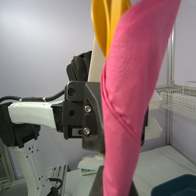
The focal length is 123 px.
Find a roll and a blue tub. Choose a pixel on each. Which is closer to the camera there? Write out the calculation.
Roll: pixel (123, 108), depth ≈ 5.3 cm
Blue tub: pixel (189, 194), depth ≈ 53.3 cm
Depths: 5.3 < 53.3
Closer to the camera: roll
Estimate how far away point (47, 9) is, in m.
0.603
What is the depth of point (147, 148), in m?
0.890
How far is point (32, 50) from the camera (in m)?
0.621
